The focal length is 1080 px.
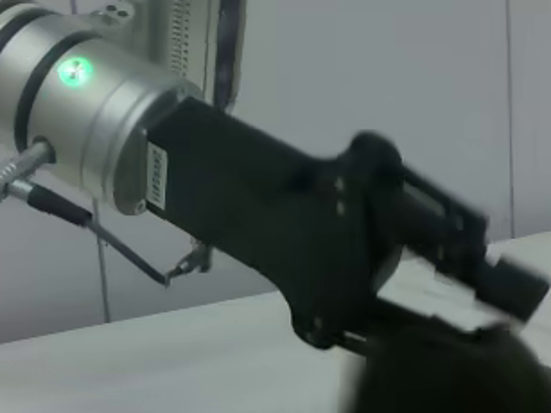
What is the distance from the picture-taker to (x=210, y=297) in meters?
0.90

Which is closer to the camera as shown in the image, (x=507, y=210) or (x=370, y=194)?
(x=370, y=194)

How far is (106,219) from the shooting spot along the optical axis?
2.786ft

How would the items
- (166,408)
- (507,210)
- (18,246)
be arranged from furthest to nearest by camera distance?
(507,210), (18,246), (166,408)

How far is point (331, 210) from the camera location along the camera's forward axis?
16.31 inches

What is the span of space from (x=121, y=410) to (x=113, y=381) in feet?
0.18

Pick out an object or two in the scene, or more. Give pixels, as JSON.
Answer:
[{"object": "fabric", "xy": [438, 395]}]

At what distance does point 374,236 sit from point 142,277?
47.5cm

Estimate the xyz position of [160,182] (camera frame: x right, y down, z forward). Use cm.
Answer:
(-4.7, -1.0, 44.3)

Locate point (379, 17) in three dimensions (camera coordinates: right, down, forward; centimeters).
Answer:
(8.9, -16.2, 93.7)

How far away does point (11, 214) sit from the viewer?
81.6cm

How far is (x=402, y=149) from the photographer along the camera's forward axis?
0.97m

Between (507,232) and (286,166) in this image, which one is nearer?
(286,166)

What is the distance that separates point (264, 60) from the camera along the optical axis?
895 mm

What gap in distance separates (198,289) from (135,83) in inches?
18.20

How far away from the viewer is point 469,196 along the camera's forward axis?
1.01m

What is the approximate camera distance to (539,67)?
101.8cm

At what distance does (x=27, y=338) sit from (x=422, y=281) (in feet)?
1.03
